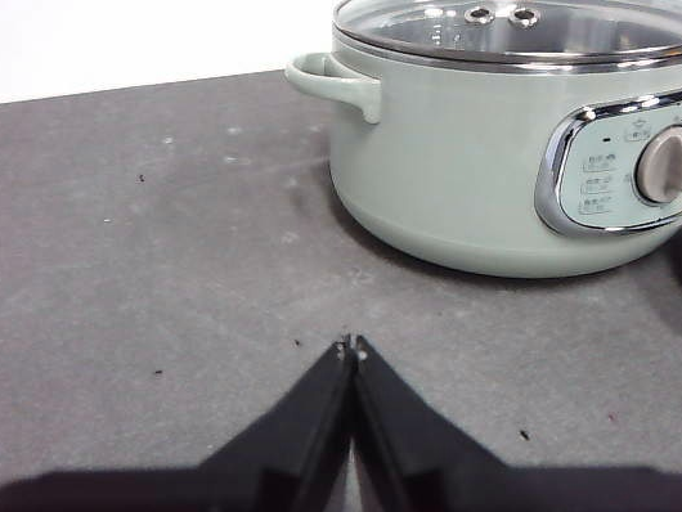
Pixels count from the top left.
Operator: What distance separates the steamer located at (x=484, y=147) from the camera? A rough figure will do.
Robot: 29 cm
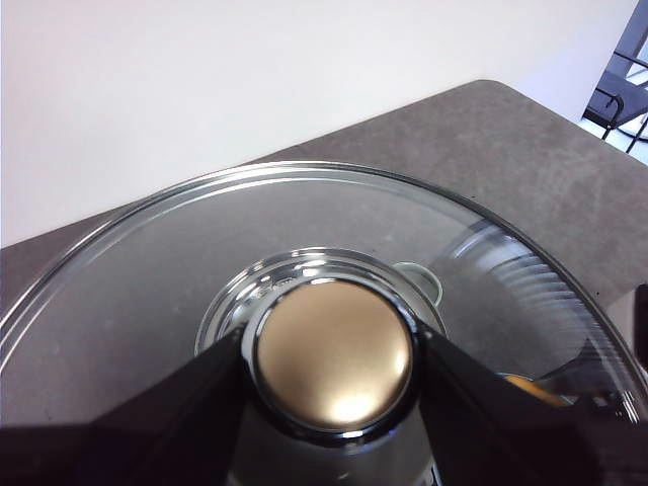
Operator: What distance separates the point at (x=61, y=399) from the camera? A rough figure will do.
Robot: 18 cm
